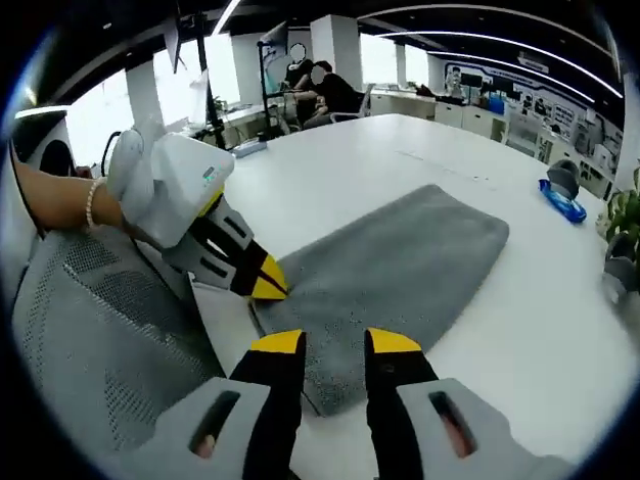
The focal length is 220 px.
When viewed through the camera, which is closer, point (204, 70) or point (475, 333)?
point (475, 333)

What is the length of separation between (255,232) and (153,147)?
23.9 cm

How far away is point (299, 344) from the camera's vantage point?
0.305ft

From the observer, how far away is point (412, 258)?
0.247 metres

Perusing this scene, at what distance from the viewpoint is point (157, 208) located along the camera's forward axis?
9.8 centimetres

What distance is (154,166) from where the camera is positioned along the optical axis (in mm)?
91

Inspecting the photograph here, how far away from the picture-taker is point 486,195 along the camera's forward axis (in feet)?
1.114

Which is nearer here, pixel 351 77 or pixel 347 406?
pixel 347 406

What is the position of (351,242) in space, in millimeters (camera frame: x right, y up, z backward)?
(41, -3, -281)

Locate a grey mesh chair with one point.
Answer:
(102, 344)

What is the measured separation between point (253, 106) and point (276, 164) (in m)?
2.905

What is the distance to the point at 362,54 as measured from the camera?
3.687 metres

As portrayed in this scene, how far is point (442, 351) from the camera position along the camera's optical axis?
0.516ft

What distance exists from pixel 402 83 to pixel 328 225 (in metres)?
6.655

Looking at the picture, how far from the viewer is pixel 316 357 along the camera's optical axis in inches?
6.85

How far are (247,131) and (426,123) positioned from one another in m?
2.497

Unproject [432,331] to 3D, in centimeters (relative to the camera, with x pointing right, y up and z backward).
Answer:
(10.7, -8.9, -17.4)

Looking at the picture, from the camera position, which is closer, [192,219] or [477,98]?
[192,219]
